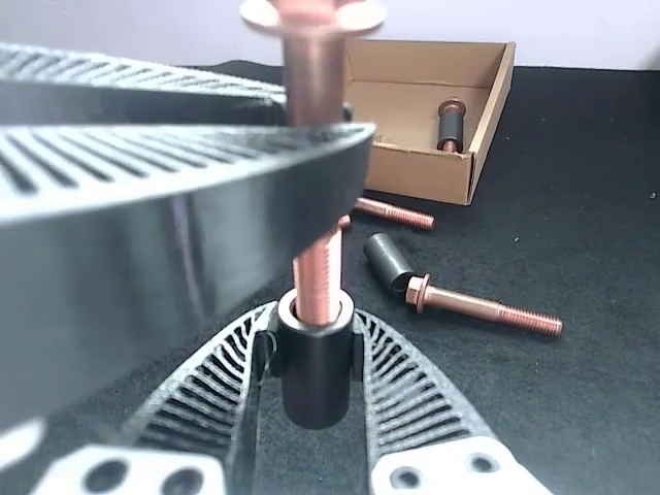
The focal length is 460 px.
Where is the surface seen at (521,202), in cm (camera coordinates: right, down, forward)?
(11.4, -2.9, 29.7)

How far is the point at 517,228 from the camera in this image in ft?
0.920

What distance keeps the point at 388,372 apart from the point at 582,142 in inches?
11.59

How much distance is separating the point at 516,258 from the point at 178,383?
21.5 centimetres

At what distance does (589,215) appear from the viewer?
0.280 meters

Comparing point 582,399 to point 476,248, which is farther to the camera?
point 476,248

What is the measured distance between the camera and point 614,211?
0.918 ft

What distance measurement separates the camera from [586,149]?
1.065 ft

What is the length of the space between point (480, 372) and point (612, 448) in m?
0.058

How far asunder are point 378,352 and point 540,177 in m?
0.243

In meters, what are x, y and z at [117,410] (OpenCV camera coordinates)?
(-0.110, 0.080, 0.229)

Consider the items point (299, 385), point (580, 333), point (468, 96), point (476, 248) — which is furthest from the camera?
point (468, 96)

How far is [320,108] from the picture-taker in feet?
0.253

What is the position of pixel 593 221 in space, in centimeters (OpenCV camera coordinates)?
(14.9, -1.6, 27.6)

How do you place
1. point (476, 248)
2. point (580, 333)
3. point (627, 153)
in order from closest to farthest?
point (580, 333) < point (476, 248) < point (627, 153)

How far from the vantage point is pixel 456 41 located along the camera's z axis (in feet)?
1.240

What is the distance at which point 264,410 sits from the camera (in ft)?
0.718

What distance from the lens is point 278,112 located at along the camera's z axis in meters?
0.087

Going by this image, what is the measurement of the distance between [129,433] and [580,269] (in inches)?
9.42

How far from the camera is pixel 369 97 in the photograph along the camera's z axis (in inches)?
16.06

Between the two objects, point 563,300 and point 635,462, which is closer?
point 635,462

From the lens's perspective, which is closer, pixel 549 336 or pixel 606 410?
pixel 606 410

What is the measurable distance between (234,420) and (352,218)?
225 mm
